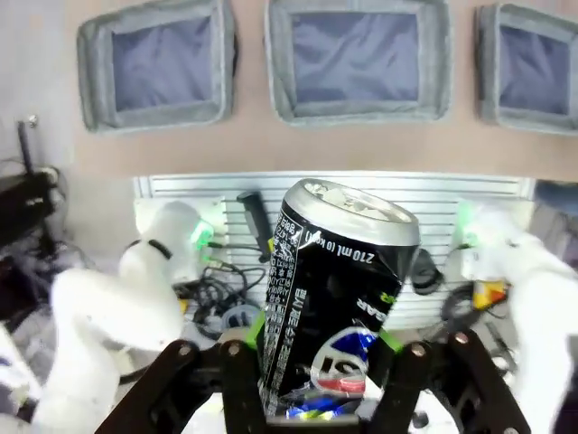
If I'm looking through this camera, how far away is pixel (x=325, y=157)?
Around 581 millimeters
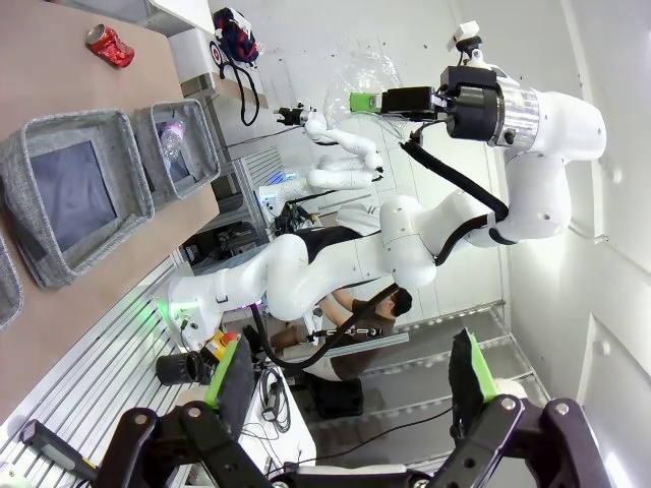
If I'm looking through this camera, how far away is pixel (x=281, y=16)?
Around 3038 millimeters
